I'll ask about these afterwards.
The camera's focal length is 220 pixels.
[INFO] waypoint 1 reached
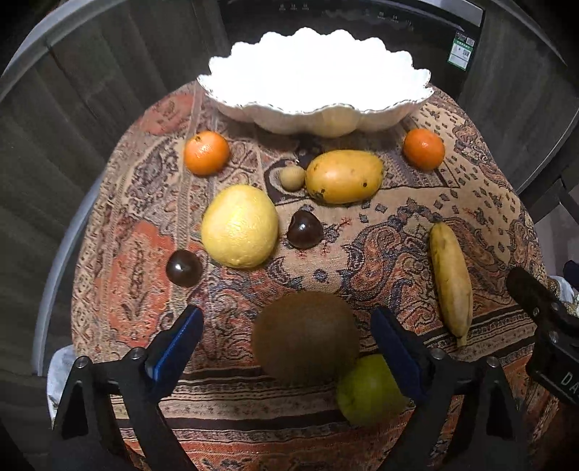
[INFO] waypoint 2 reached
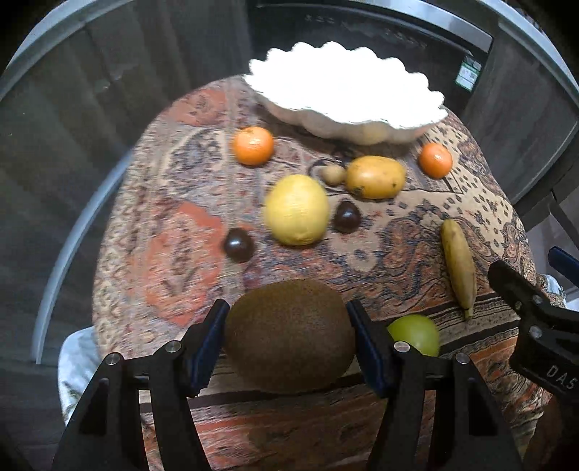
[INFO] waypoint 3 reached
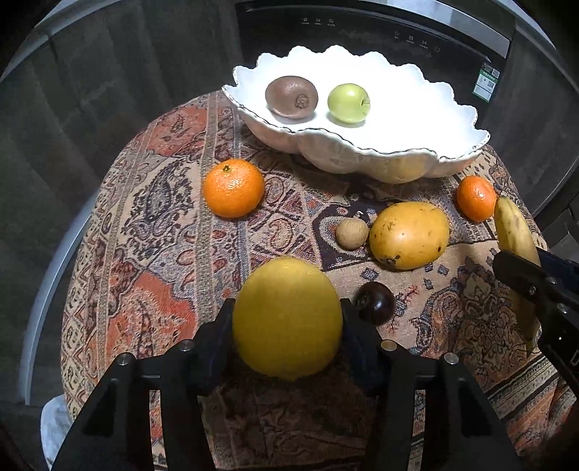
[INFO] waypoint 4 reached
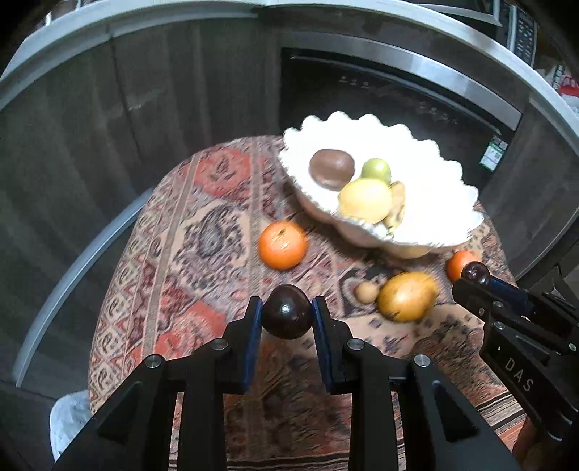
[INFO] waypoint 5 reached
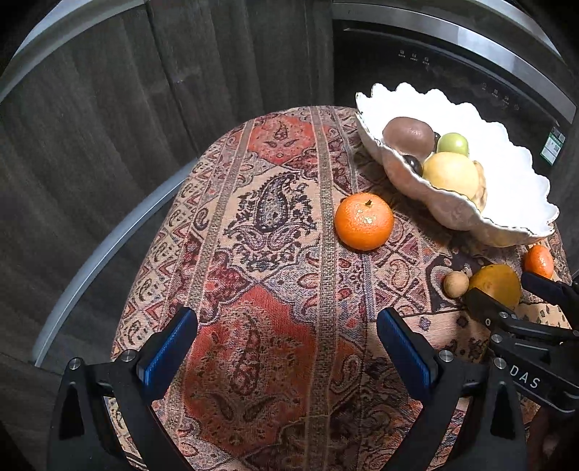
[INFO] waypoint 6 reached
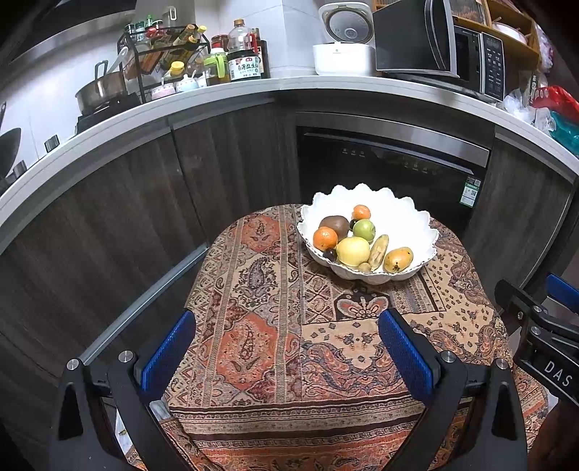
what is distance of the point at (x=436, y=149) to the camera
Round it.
Looks like 45cm.
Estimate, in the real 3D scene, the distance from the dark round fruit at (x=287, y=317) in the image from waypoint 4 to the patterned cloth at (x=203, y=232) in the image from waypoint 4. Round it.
It comes to 18cm.
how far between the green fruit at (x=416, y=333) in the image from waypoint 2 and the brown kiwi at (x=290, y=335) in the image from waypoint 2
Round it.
Roughly 10cm.
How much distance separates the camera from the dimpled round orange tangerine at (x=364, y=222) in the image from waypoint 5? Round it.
About 16cm.
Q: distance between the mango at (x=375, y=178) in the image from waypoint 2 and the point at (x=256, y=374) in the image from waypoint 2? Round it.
About 19cm, straight-line.
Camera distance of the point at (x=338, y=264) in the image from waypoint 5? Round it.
17cm.
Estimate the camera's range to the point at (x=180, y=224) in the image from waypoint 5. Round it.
21cm from the camera.
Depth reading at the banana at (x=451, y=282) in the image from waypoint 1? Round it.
Close to 13cm.
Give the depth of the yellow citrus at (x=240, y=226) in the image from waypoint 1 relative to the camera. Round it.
About 14cm from the camera.
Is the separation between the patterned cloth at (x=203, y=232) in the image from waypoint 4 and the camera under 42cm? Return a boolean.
True
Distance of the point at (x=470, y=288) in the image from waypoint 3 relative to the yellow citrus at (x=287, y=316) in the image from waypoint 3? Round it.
It's about 16cm.
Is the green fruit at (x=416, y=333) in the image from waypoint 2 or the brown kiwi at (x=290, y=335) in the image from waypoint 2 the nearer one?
The brown kiwi is the nearer one.
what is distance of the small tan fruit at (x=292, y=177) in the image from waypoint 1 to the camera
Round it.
Looks like 19cm.
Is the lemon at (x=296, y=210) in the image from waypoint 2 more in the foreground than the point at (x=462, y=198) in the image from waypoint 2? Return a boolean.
True
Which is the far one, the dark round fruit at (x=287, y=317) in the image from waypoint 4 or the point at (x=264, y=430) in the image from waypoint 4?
The point at (x=264, y=430) in the image from waypoint 4 is more distant.
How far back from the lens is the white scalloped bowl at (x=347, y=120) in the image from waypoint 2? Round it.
That's 19cm.
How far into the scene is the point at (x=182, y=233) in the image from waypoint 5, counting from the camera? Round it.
20cm, roughly.
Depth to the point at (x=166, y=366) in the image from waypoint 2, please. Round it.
Roughly 6cm from the viewpoint.
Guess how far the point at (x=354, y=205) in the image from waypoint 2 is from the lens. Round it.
The point at (x=354, y=205) in the image from waypoint 2 sits about 20cm away.
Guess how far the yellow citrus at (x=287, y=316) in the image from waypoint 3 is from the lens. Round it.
9cm or so.
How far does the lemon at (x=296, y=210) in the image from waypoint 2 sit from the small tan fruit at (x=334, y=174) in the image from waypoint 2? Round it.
Just about 8cm.
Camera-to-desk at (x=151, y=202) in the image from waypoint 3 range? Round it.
That's 19cm.
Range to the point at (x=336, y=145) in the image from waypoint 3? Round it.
12cm or so.
